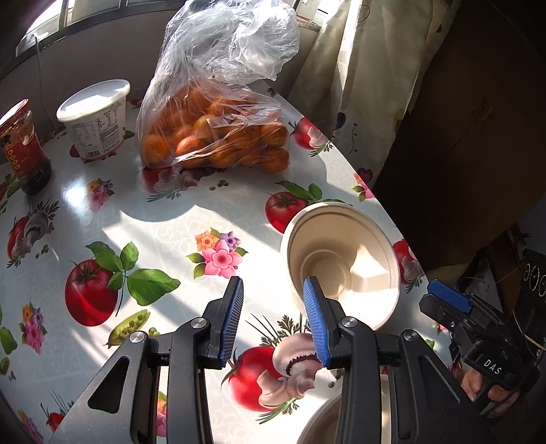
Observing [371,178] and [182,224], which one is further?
[371,178]

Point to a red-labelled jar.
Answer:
[23, 147]

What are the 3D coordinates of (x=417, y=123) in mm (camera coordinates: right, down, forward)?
(591, -428, 615)

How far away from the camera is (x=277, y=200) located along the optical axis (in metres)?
0.26

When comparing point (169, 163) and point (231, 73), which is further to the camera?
point (169, 163)

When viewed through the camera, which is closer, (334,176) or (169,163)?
(169,163)

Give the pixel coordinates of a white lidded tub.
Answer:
(97, 115)

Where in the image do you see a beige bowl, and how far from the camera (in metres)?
(345, 260), 0.230 metres

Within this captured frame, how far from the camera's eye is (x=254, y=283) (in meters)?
0.20

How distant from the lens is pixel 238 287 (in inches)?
4.33

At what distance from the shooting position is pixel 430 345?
8.24 inches

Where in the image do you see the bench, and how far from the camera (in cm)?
(163, 218), 20.5 cm

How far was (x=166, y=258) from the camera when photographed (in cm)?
18.5

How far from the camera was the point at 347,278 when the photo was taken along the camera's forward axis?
22.1 cm

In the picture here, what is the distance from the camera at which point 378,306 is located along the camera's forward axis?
0.18 m

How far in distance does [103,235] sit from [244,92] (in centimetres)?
25.9

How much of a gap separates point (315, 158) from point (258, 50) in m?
0.22

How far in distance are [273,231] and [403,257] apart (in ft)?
0.65

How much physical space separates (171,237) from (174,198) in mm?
51

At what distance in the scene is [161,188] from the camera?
223mm

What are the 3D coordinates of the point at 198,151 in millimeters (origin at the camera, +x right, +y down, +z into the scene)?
(-85, -90, 223)
